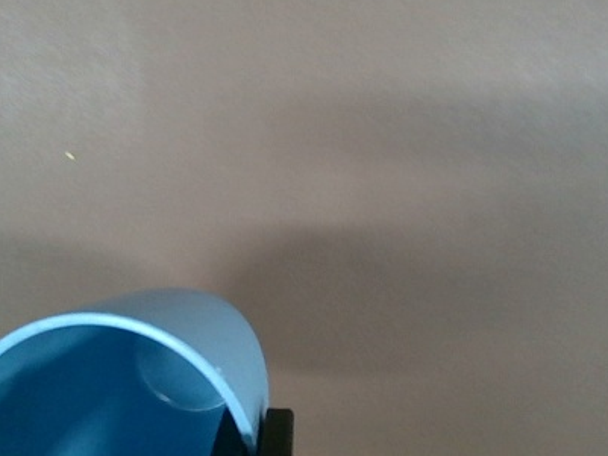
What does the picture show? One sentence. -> A blue cup lies partly in view at the lower left, next to black gripper fingers, over a plain brownish-grey surface.
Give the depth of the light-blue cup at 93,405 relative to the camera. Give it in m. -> 0.207 metres
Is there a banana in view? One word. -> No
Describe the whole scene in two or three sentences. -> A blue cup, open end towards the camera, is partly visible in the lower left corner, with black gripper fingers at its rim. The rest of the view is a plain brownish-grey surface with soft shadows across it. A tiny pale speck lies on the surface towards the upper left.
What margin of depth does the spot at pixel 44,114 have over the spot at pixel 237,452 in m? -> 0.138 metres
